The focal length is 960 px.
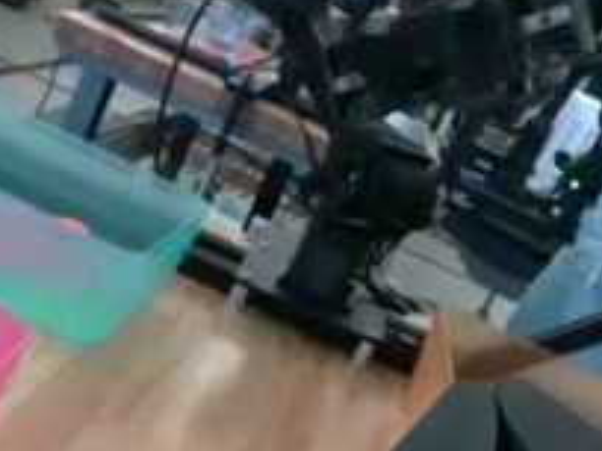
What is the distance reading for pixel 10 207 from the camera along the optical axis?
58.3 centimetres

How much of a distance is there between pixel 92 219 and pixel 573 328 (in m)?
0.394

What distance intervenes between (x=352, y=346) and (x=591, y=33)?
32.2 centimetres

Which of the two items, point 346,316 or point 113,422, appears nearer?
point 113,422

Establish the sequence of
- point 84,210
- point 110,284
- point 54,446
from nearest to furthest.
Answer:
point 54,446 < point 110,284 < point 84,210

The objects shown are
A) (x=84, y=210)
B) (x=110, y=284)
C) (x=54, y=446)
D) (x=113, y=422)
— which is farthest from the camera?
(x=84, y=210)

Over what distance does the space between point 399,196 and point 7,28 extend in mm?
4796

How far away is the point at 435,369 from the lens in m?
0.667

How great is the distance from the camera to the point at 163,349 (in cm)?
63.3

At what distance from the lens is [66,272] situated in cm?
58.5

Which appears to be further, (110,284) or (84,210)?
(84,210)

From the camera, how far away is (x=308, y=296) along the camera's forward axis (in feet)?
2.547

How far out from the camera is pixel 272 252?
2.779 ft

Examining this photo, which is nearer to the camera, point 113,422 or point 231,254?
point 113,422

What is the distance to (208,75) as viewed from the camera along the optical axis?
1.880 metres

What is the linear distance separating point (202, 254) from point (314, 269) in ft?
0.305

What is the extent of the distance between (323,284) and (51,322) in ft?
0.806

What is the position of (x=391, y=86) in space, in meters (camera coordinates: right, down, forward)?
(0.058, -0.087, 0.605)

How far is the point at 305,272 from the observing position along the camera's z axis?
77.5cm

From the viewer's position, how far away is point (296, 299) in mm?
770

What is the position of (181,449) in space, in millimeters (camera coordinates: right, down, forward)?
(-63, 122, 525)

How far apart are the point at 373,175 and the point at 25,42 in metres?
4.526

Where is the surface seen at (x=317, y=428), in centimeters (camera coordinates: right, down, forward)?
(1.2, 13.1, 61.5)
